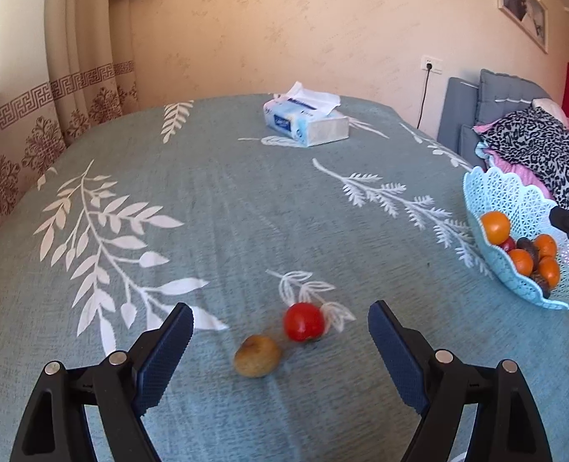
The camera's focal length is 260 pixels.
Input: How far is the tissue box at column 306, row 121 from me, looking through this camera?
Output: 34.6 centimetres
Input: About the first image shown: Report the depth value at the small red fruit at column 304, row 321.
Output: 15.1 centimetres
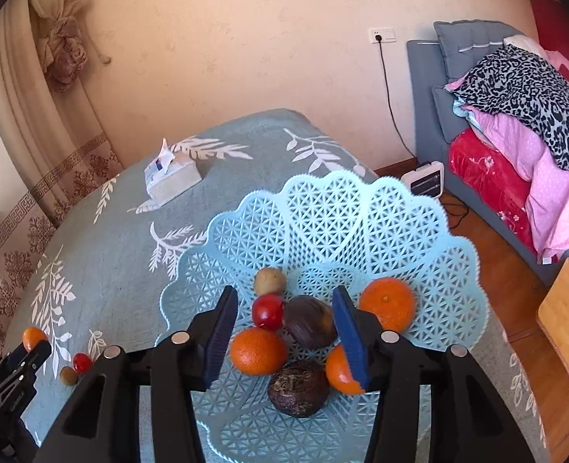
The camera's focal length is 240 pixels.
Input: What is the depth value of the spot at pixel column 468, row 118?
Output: 84.9 centimetres
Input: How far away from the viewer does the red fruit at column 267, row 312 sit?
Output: 16.2 centimetres
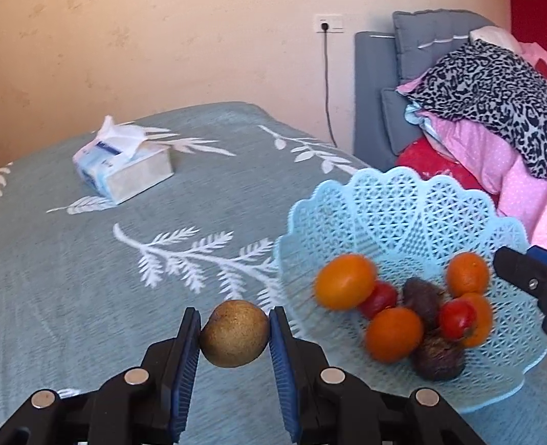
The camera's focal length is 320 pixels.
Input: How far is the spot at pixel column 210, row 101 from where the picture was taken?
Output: 117.1 centimetres
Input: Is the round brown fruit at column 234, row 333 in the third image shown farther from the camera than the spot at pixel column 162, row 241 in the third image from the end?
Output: no
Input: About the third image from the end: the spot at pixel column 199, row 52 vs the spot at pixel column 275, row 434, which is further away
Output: the spot at pixel column 199, row 52
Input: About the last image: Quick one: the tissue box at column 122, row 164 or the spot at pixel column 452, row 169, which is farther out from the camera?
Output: the spot at pixel column 452, row 169
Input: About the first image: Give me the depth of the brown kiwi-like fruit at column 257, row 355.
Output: 13.2 centimetres
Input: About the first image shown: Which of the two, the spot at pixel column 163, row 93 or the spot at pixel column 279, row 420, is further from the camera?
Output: the spot at pixel column 163, row 93
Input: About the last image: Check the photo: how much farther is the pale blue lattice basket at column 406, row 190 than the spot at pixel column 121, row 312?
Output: 5.1 centimetres
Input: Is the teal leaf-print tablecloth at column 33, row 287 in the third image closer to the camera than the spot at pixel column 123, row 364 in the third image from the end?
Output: no
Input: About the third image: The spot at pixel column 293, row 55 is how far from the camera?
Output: 125.0 centimetres
